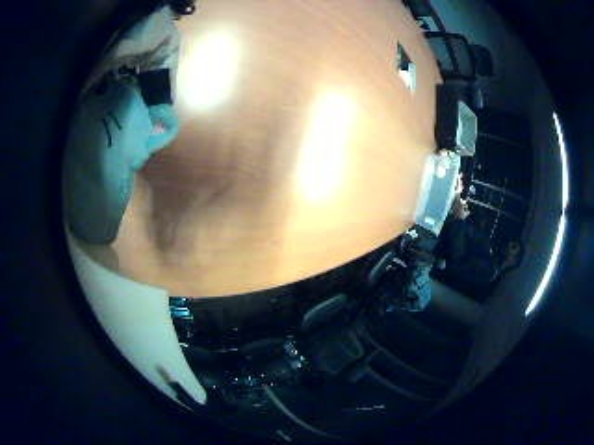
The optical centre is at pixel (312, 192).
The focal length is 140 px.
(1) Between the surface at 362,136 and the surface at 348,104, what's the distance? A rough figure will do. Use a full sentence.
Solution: The surface at 348,104 lies at a distance from the surface at 362,136 of about 77 millimetres.
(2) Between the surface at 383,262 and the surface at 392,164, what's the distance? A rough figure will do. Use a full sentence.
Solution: The surface at 392,164 lies at a distance from the surface at 383,262 of about 1496 millimetres.
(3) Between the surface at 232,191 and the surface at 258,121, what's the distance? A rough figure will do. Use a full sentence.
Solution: The surface at 258,121 lies at a distance from the surface at 232,191 of about 99 millimetres.
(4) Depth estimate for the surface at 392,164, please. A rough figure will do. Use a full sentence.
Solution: In this image, the depth of the surface at 392,164 is roughly 393 millimetres.
